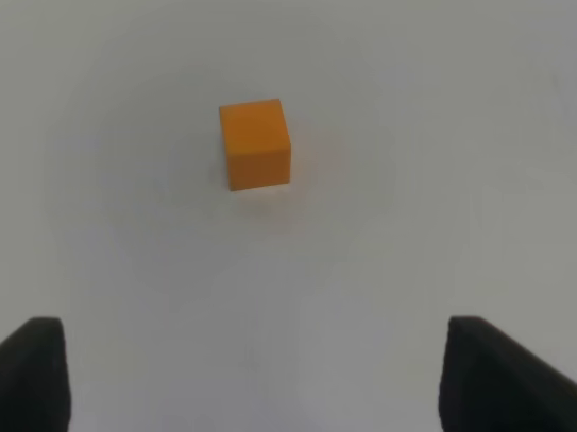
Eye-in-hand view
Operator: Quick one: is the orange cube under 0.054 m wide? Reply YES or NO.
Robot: YES.
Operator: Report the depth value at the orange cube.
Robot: 0.374 m.
